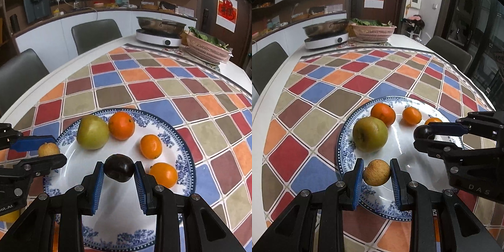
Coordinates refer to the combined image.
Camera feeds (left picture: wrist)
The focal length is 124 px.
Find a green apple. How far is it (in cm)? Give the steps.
Pixel: (92, 132)
Opposite edges: (88, 150), (98, 116)
Apparent size = sqrt((98 - 88)^2 + (150 - 116)^2) = 35 px
True size: about 4.7 cm
Distance = focal length * true size / apparent size = 124 * 4.7 / 35 = 16.7 cm
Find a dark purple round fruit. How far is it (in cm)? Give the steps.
Pixel: (118, 168)
Opposite edges: (113, 179), (125, 155)
Apparent size = sqrt((125 - 113)^2 + (179 - 155)^2) = 27 px
True size: about 2.6 cm
Distance = focal length * true size / apparent size = 124 * 2.6 / 27 = 11.9 cm
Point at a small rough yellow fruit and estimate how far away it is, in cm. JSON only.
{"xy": [47, 149], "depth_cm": 11.8}
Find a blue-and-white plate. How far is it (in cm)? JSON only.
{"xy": [185, 164], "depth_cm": 15.1}
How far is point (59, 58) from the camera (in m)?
0.778
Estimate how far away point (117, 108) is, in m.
0.214
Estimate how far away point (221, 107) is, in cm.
22.9
